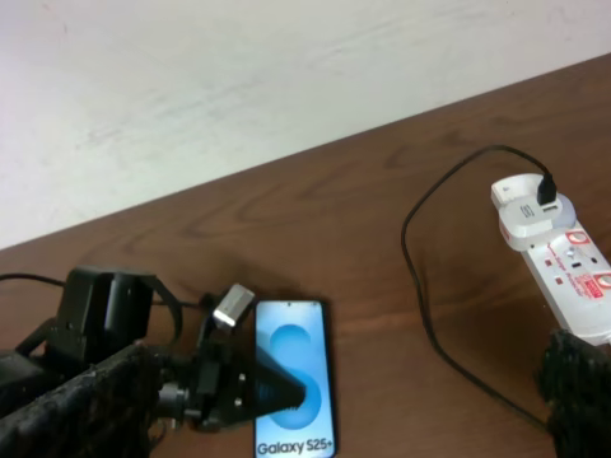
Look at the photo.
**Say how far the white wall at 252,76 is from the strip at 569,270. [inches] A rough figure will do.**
18

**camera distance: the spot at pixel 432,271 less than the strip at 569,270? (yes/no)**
no

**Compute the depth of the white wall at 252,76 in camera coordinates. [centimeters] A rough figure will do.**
59

